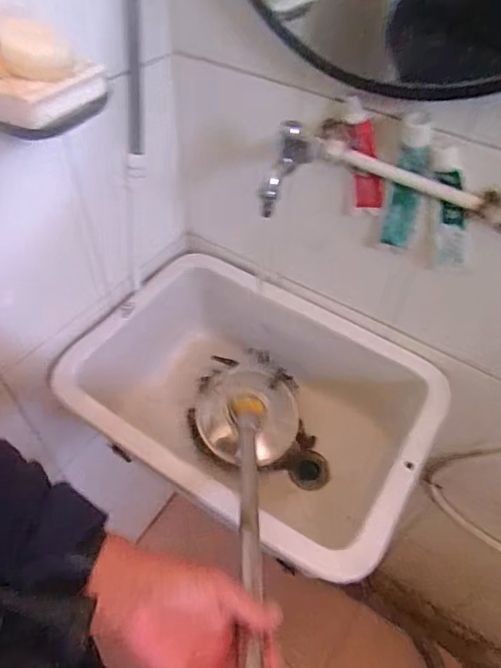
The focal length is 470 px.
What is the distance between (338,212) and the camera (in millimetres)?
654

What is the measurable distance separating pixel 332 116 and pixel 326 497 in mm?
587

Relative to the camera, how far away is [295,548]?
547 millimetres

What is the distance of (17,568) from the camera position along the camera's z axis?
30.9 centimetres

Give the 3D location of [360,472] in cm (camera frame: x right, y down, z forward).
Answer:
(19.2, 24.4, 82.4)

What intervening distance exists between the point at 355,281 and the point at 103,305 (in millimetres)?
397

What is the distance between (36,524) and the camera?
1.079 ft

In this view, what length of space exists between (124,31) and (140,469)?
0.644 m

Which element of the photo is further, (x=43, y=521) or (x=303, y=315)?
(x=303, y=315)

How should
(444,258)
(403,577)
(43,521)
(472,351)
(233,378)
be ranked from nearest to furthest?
(43,521) → (444,258) → (472,351) → (233,378) → (403,577)

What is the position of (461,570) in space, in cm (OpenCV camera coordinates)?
(48.1, 53.8, 106.9)

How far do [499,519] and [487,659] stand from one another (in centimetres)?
59.9

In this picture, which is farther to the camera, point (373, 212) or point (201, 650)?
point (373, 212)

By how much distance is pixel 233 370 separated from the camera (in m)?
0.803

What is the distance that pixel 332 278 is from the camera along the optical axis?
0.737 meters

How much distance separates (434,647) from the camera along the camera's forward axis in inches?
45.33

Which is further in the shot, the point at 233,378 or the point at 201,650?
the point at 233,378

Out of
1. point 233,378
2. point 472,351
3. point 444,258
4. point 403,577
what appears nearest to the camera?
point 444,258

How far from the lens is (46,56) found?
429 mm

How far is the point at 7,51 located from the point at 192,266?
0.445 metres

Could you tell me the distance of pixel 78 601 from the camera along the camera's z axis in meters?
0.311

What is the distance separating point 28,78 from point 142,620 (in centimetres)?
46.5

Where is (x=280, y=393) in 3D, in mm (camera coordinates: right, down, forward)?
(52, 101, 798)
